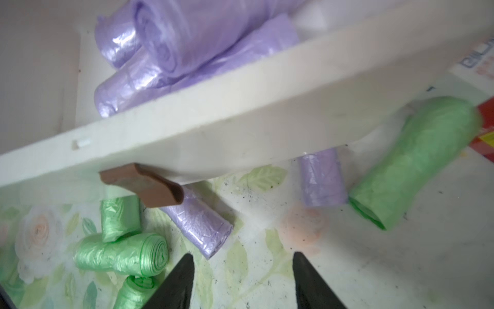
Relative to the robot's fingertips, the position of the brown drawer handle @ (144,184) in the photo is higher.
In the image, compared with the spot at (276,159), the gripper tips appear lower.
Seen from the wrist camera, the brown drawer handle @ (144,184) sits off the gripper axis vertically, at 4.3 cm up.
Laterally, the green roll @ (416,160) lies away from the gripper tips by 13.1 cm right.
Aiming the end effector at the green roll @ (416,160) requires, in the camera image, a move up.
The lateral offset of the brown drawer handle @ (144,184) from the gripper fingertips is 4.6 cm left.
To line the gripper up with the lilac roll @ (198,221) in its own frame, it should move 4.4 cm left and 3.6 cm down.
